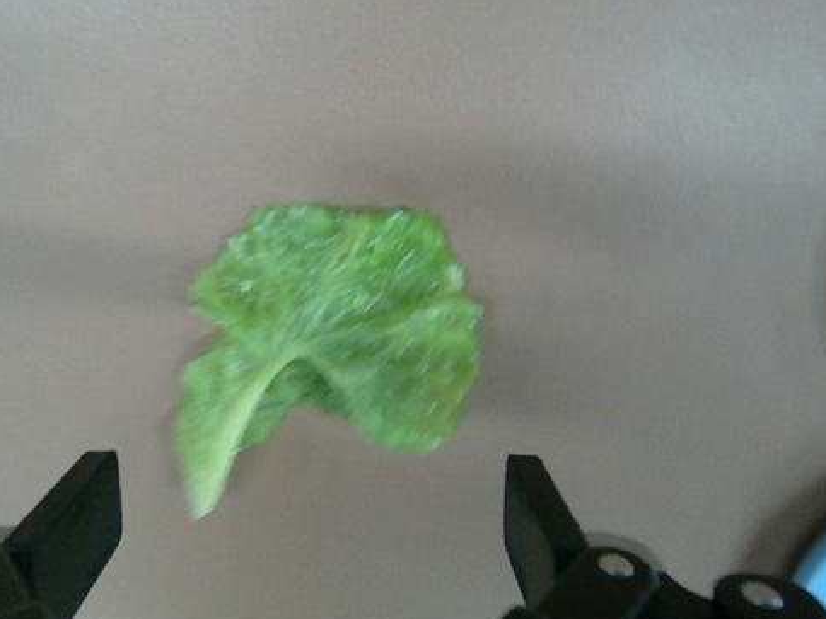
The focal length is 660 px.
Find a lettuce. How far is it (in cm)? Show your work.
Position in the image: (342, 312)
Opposite edges: (183, 376), (466, 295)
Size in the image = √((466 - 183)² + (376 - 295)²) = 294 px
Actual size ≈ 13.9 cm
Depth = focal length · actual size / size in the image = 660 · 13.9 / 294 = 31.2 cm
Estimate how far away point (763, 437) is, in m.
0.335
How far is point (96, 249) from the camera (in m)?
0.301
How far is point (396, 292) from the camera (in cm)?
29.4
